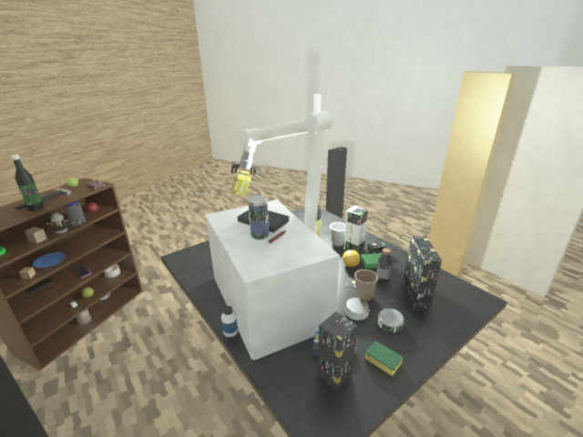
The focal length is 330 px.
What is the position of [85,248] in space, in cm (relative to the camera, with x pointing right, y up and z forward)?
(-133.2, -19.1, 213.6)

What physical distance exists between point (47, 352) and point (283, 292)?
76.93 inches

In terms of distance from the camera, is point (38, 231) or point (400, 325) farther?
point (38, 231)

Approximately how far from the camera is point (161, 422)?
5.493 ft

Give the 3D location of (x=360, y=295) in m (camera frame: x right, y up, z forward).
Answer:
(0.257, -0.287, 1.236)

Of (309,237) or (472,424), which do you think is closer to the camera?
(309,237)

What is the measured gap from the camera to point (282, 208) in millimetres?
1291

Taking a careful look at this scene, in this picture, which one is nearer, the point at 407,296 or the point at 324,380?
the point at 324,380

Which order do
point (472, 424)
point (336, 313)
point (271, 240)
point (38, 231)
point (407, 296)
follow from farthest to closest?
point (38, 231), point (472, 424), point (407, 296), point (271, 240), point (336, 313)

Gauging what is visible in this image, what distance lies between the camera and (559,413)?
5.552ft

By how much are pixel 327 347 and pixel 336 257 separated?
254 millimetres

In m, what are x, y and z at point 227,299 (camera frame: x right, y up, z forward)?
(-0.233, -0.296, 1.200)

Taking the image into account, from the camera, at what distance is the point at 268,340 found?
1004 mm

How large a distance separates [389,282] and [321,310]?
41.4 centimetres

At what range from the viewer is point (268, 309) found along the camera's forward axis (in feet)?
3.120

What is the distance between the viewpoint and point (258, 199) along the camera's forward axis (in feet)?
3.377

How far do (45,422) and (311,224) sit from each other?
1704mm

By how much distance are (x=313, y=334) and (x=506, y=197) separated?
7.024ft

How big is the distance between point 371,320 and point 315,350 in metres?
0.254

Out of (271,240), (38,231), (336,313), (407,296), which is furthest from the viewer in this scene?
(38,231)

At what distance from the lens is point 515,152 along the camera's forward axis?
2.348 meters

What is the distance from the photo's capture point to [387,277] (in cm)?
132.8

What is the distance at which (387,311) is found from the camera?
1.143 m
